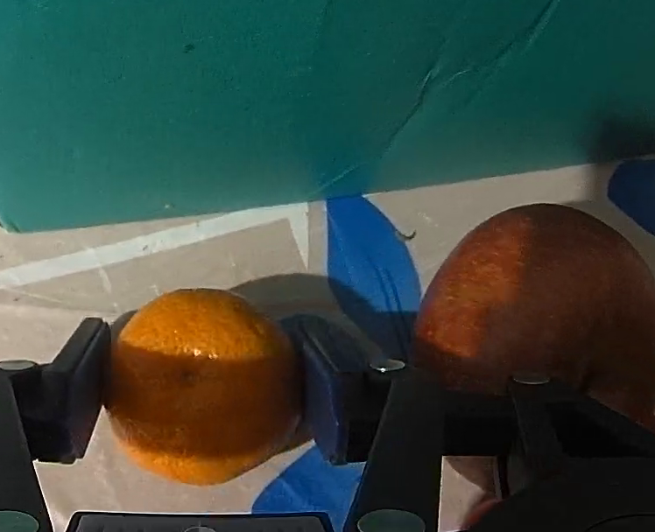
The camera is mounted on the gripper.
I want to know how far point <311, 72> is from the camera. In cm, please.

12.2

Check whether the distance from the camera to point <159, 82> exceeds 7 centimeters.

Yes

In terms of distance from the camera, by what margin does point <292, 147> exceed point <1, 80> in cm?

4.9

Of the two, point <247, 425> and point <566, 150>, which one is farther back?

point <566, 150>

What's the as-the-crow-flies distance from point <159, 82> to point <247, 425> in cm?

6.9

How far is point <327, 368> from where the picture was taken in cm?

12.1

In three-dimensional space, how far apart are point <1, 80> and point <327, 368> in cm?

8.0

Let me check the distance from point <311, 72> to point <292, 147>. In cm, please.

3.1

